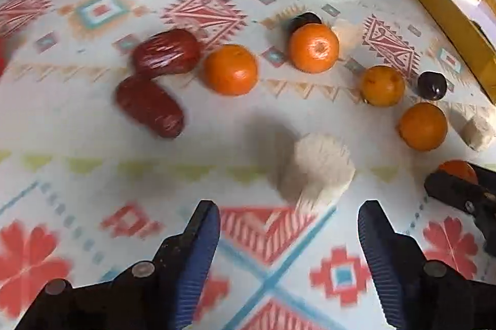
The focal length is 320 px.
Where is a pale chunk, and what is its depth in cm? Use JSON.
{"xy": [319, 173], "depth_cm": 14.8}
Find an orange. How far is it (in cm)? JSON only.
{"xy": [457, 170], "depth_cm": 18.7}
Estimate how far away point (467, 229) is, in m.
0.191
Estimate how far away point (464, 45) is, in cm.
34.6
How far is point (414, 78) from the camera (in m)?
0.284
